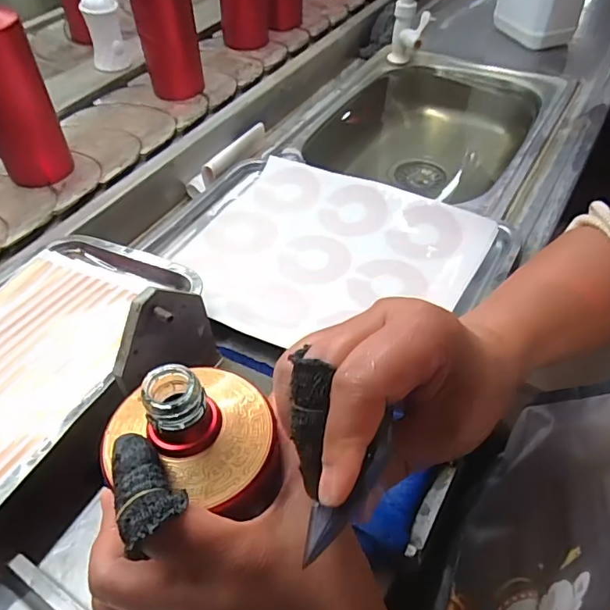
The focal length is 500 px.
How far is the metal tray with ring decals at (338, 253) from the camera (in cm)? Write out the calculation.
Edges: (196, 229), (456, 309)
True size ≈ 30.5 cm
Size in pixels = √((456 − 196)² + (309 − 229)²) = 272 px
Distance = focal length × true size / size in pixels = 500 × 30.5 / 272 = 56.1 cm
